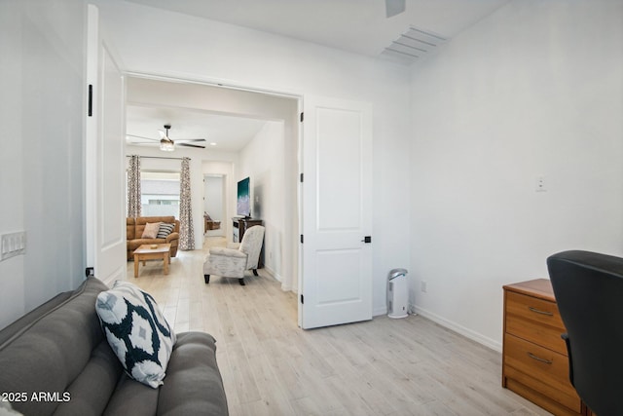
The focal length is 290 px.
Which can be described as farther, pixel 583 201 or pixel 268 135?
pixel 268 135

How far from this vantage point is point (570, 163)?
205cm

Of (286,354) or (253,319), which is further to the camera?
(253,319)

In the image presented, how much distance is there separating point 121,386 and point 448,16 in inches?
133

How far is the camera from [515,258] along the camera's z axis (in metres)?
2.39

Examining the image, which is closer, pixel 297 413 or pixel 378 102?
pixel 297 413

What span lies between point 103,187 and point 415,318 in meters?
3.12

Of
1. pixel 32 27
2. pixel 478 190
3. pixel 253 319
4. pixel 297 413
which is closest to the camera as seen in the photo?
pixel 32 27

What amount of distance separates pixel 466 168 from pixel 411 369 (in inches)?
73.6

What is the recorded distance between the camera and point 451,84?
2.99 m

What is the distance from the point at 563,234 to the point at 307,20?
8.75 ft

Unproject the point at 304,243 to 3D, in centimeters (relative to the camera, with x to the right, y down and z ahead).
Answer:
(-7, 35, 296)

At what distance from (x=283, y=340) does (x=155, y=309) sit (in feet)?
5.06

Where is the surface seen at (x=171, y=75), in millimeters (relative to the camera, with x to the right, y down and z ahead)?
(-1184, -1122, 2500)

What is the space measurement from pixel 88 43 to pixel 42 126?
499mm

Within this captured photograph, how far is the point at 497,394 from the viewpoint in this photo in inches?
75.0

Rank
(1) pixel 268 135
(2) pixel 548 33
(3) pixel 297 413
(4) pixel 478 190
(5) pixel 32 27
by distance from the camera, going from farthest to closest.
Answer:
(1) pixel 268 135 > (4) pixel 478 190 > (2) pixel 548 33 > (3) pixel 297 413 > (5) pixel 32 27

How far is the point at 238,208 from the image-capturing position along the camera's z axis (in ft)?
25.6

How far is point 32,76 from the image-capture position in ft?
4.62

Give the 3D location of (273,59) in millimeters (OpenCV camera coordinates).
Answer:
(-374, -1437, 2865)

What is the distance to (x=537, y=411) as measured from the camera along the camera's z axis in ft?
5.72

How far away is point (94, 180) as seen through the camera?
1.57 m

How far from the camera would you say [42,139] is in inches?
59.4
